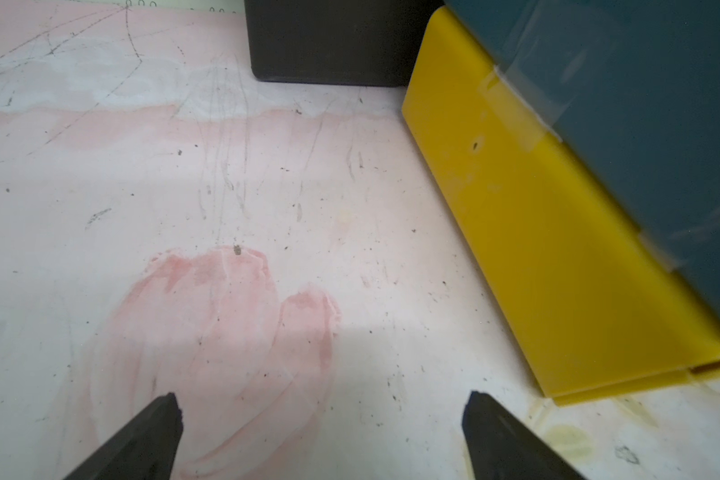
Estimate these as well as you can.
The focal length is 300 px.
What's the along-axis gap between the gripper tips and the yellow lowest drawer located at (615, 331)? Reply in plain English. Around 2.3 cm to go.
The yellow lowest drawer, left of the hand or right of it? Reply in plain English. Going by the photo, right.
